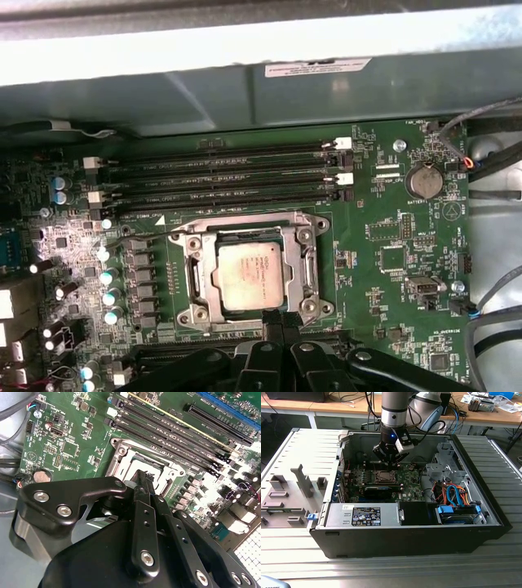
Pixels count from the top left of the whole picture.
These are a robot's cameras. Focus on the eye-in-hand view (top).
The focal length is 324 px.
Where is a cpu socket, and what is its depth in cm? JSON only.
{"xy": [304, 237], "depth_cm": 20.2}
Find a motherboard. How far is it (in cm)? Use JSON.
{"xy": [383, 278], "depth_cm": 21.1}
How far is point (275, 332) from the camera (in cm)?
12.8
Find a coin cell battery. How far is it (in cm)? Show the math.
Pixel: (423, 181)
Edges: (405, 181), (443, 181)
Apparent size = 443 − 405 = 38 px
Real size ≈ 2.3 cm
Depth = focal length × real size ÷ apparent size = 324 × 2.3 ÷ 38 = 19.6 cm
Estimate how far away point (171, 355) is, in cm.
21.0
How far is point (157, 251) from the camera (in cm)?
20.8
